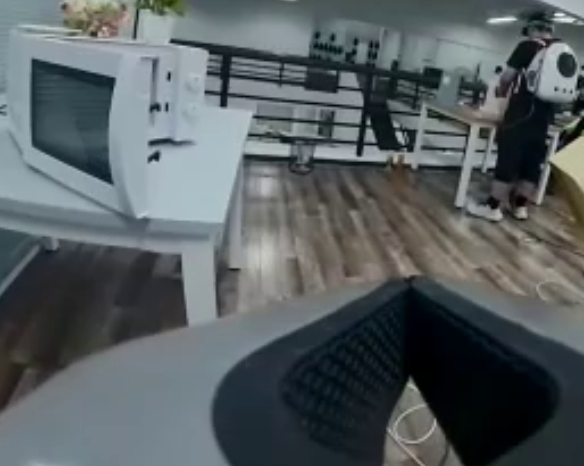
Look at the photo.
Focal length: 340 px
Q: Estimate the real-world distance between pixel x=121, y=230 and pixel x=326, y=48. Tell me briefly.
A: Just about 4.63 m.
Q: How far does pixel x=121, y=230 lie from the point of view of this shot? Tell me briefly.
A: Estimated at 0.61 m.
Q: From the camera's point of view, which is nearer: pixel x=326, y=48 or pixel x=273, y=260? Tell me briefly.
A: Pixel x=273, y=260 sits closer.
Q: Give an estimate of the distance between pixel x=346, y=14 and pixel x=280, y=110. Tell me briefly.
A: Somewhere around 1.87 m.
